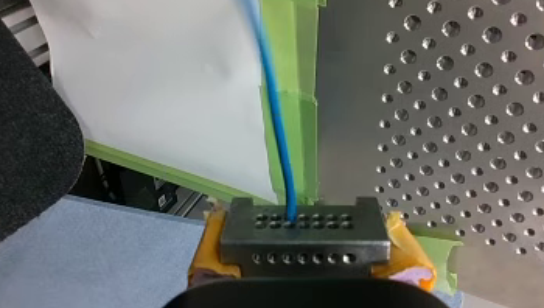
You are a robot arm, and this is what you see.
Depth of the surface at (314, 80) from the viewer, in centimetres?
30.3 centimeters.
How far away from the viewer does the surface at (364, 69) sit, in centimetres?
27.9 centimeters.
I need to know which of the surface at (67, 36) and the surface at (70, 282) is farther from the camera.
The surface at (70, 282).
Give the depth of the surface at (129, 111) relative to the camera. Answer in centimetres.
44.2 centimeters.
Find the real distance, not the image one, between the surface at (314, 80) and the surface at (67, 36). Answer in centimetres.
25.8 centimeters.
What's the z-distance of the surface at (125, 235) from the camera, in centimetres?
47.6 centimeters.
